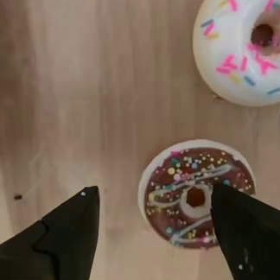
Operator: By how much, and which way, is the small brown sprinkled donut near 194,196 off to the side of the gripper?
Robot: Right: 0.017 m
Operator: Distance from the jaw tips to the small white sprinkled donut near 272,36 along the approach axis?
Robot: 0.013 m
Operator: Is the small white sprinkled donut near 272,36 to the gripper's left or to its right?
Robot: Right
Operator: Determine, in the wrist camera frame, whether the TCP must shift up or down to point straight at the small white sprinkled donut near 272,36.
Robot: Up
